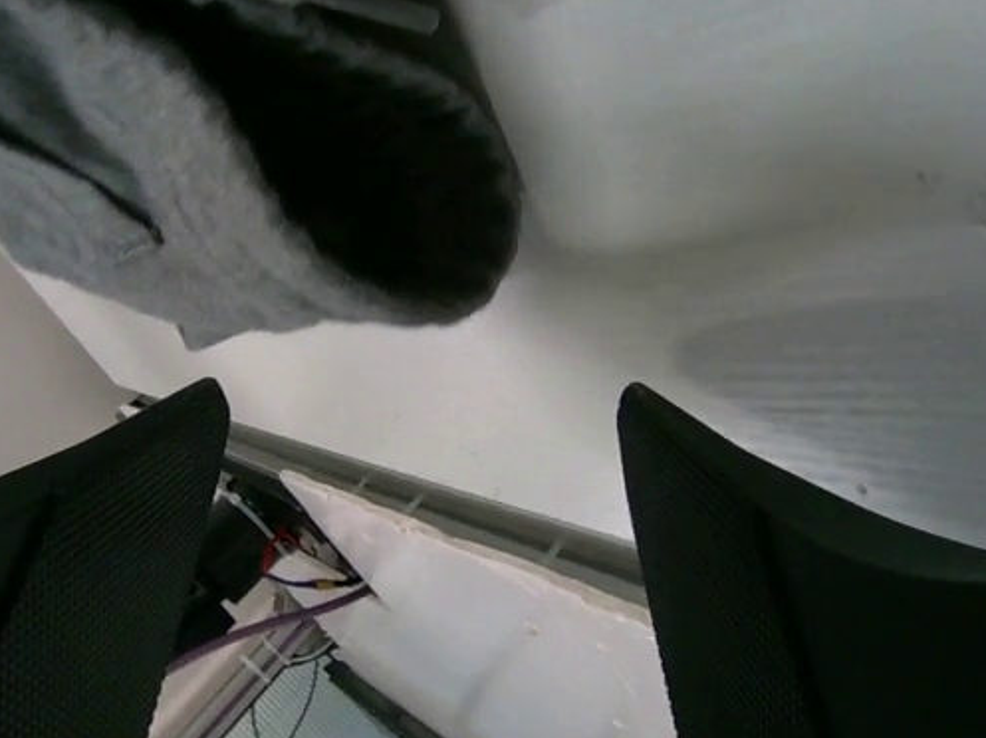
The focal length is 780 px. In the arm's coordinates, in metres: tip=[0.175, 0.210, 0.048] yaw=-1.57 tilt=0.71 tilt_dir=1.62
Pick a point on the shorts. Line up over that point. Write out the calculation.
Shorts: pixel (217, 118)
Spot straight below the gripper: (538, 283)
Offset right in the picture ≈ -0.035 m
Offset up in the picture ≈ 0.051 m
Picture right, in the arm's axes = (cos(yaw), sin(yaw)) = (cos(-1.57), sin(-1.57)) = (0.001, -1.000)
Picture up, in the arm's axes = (-sin(yaw), cos(yaw)) = (1.000, 0.001)
Move = offset right × picture right + offset up × picture up = -0.035 × (0.001, -1.000) + 0.051 × (1.000, 0.001) = (0.051, 0.035) m
New position = tip + move = (0.175, 0.210) + (0.051, 0.035) = (0.226, 0.245) m
Distance to move = √(0.051² + 0.035²) = 0.062 m
Lined up already (within 0.02 m)? 0.062 ≥ 0.02, so no
